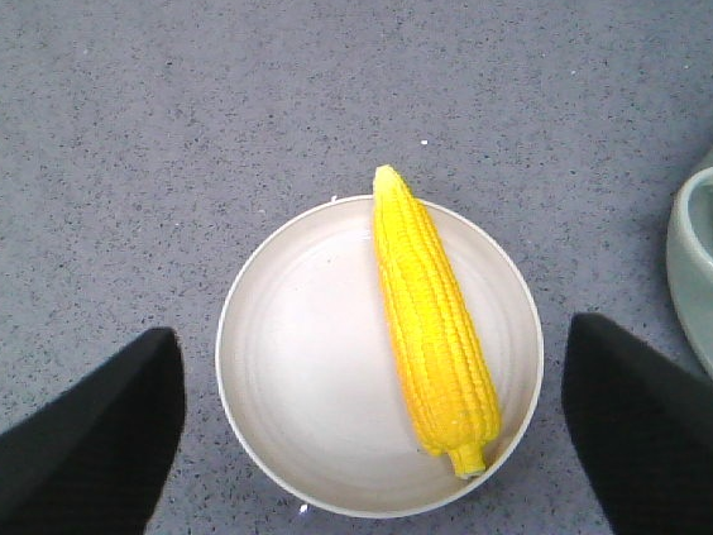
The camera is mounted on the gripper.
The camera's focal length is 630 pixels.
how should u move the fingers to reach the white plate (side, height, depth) 3.5 cm to the left, 17.3 cm down, 21.4 cm forward
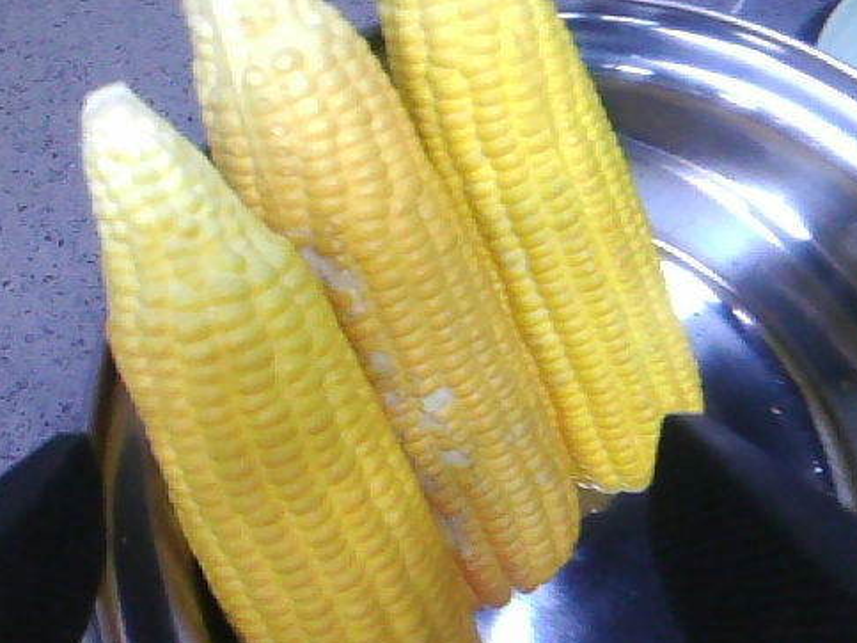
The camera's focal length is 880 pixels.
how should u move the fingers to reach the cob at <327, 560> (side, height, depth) 0.9 cm to the left, 4.2 cm down, 3.4 cm forward
